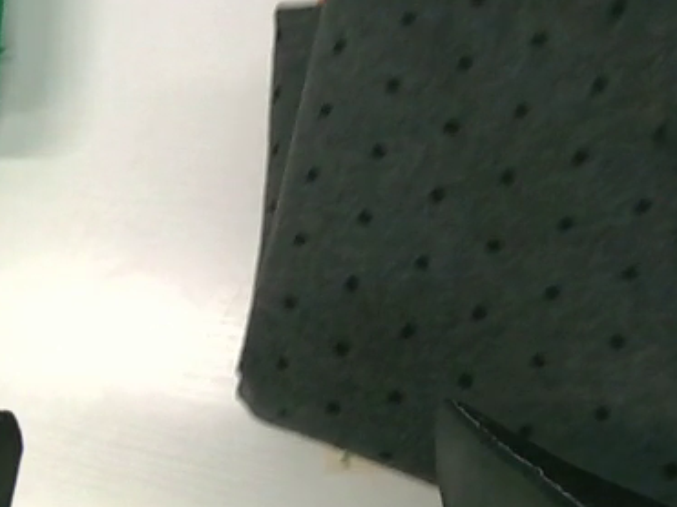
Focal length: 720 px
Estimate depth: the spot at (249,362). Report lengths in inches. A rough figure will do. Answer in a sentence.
The distance between the lens and the spot at (249,362) is 10 inches.
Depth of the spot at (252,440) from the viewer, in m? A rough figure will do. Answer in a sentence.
The distance between the lens and the spot at (252,440) is 0.30 meters.
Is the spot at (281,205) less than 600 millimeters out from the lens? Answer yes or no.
yes
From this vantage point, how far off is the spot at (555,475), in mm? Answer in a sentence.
The distance between the lens and the spot at (555,475) is 104 millimeters.
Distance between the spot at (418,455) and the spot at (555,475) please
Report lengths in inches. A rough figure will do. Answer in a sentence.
The distance of the spot at (418,455) from the spot at (555,475) is about 5 inches.
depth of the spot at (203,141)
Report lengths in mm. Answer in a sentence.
From where the picture was taken, the spot at (203,141) is about 328 millimeters away.
